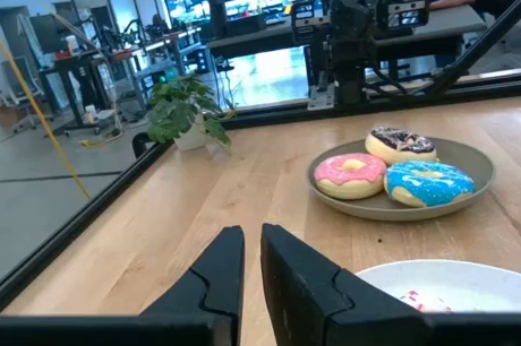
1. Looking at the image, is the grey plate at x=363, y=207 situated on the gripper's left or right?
Pretty sure it's right.
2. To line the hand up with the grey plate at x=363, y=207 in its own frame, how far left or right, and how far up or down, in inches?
In the gripper's frame, pointing the fingers straight at the grey plate at x=363, y=207 calls for a shift of 5.5 in right and 4.2 in down.
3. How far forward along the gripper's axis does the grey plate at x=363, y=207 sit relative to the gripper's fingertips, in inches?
Looks like 9.4 in.
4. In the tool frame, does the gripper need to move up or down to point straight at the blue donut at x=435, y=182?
To aim directly at the blue donut at x=435, y=182, the end effector must shift, in its own frame, down.
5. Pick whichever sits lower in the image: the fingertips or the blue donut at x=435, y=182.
The fingertips are lower in the image.
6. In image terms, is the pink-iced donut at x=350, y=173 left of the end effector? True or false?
False.
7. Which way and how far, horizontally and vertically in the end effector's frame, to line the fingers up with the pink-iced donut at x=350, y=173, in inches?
The gripper should go 5.8 in right and 3.7 in down.
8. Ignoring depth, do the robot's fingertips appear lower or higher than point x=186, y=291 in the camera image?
In the camera image, the robot's fingertips appear higher than point x=186, y=291.
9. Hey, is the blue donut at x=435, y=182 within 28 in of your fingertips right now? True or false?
True.
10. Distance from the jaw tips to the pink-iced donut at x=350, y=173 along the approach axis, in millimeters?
301 mm forward.
